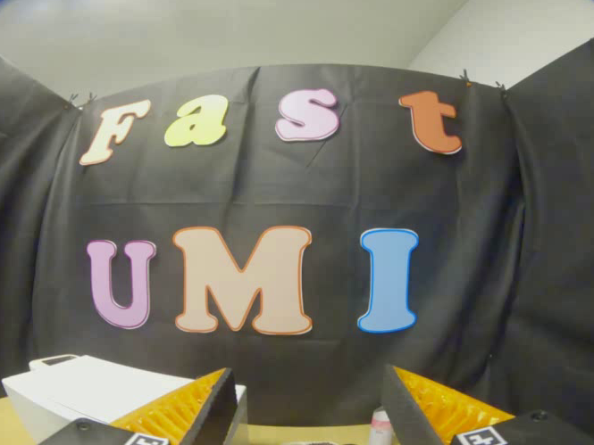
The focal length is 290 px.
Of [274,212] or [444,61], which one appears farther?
[444,61]

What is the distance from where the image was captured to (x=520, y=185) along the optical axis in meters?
0.700

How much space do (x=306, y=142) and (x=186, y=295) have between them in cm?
59.3

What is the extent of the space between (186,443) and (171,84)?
1225 millimetres

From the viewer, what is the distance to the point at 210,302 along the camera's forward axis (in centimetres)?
70.5

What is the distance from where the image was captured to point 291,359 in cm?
65.7

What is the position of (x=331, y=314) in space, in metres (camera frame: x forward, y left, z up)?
(0.679, -0.087, -0.260)

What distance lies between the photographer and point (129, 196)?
0.806m

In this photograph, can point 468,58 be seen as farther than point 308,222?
Yes

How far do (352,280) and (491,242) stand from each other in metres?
0.428

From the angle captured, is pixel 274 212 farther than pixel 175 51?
No

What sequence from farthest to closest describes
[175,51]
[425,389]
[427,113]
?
[175,51] → [427,113] → [425,389]

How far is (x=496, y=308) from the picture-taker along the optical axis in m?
0.637

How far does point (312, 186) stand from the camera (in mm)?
762

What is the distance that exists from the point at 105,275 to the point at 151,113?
2.181 ft

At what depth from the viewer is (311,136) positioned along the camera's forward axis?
805 millimetres

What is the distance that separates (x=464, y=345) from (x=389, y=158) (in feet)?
2.125

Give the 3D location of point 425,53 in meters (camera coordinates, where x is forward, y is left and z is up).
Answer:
(1.637, -0.933, 1.479)

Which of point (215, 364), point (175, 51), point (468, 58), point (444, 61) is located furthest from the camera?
point (175, 51)

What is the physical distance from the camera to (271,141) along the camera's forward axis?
811 millimetres

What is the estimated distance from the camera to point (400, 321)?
2.181ft

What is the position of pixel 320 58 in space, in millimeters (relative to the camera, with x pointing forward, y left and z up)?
(1955, -171, 1518)

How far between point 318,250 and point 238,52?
6.639 ft
